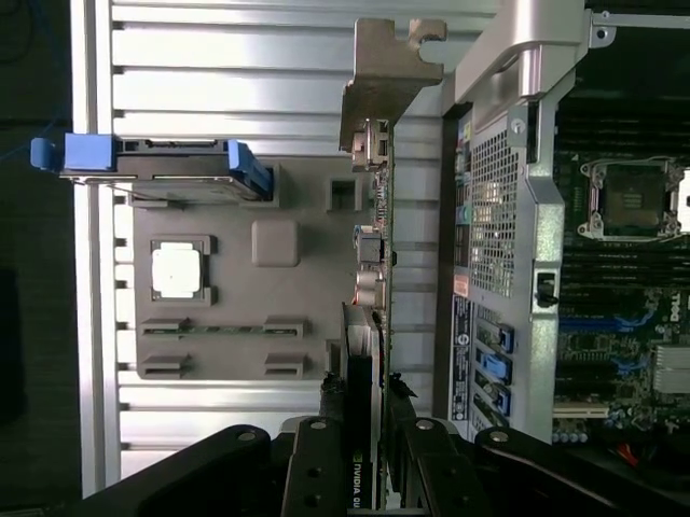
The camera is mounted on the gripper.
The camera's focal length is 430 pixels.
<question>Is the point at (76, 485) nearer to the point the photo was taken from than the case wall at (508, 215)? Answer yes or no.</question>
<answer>No</answer>
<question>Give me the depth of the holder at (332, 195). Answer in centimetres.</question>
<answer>36.5 cm or so.</answer>
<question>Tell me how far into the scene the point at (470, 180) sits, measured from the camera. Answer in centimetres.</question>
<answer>Looks like 35.2 cm.</answer>
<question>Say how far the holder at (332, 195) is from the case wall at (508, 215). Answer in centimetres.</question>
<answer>The distance is about 14.9 cm.</answer>
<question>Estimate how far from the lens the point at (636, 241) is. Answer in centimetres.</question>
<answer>Approximately 39.3 cm.</answer>
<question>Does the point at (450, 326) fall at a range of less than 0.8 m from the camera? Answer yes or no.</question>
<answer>Yes</answer>
